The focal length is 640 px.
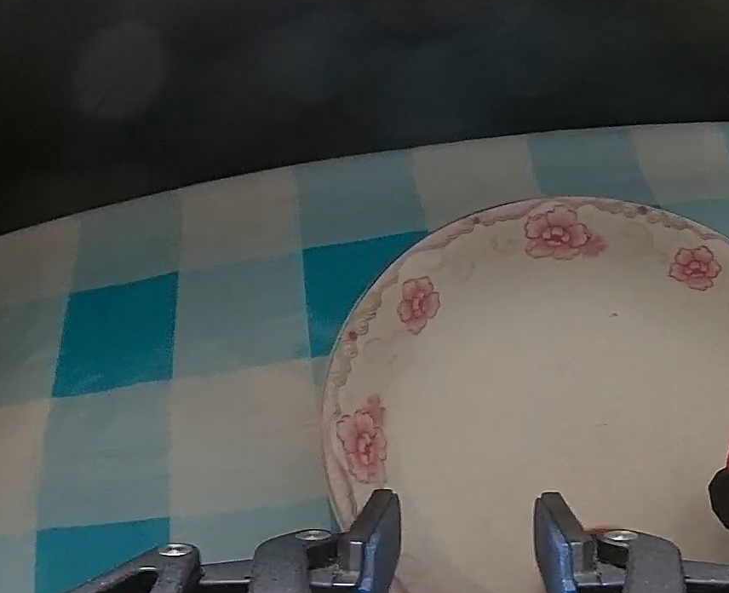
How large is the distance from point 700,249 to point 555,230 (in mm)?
58

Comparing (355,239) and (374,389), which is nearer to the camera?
(374,389)

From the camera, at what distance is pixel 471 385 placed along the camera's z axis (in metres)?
0.22

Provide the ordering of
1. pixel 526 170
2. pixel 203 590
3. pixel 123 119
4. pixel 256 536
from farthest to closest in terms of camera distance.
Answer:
pixel 526 170, pixel 123 119, pixel 256 536, pixel 203 590

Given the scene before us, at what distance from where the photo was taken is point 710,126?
303 millimetres

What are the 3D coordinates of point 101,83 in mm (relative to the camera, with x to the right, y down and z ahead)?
(-117, -93, 251)

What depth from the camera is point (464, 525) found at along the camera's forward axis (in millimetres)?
186

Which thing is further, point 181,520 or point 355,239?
point 355,239

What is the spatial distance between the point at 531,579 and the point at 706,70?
26.1 centimetres

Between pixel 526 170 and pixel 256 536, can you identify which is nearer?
pixel 256 536

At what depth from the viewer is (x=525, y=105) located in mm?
290

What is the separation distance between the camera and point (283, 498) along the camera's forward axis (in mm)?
207

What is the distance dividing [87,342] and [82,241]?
0.06 metres

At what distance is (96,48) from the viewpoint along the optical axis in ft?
0.78

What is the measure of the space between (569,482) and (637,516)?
2.6 centimetres

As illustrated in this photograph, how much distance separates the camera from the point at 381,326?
21.4 centimetres

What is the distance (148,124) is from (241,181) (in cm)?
5.5

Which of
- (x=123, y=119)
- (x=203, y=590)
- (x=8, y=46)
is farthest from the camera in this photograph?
(x=123, y=119)

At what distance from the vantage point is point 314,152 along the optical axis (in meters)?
0.30

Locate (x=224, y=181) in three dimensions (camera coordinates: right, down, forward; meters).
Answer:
(-0.069, -0.056, 0.305)

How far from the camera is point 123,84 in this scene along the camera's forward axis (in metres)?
0.25

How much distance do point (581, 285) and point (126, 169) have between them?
215mm

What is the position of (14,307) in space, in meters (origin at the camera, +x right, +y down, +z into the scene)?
(-0.170, 0.001, 0.274)
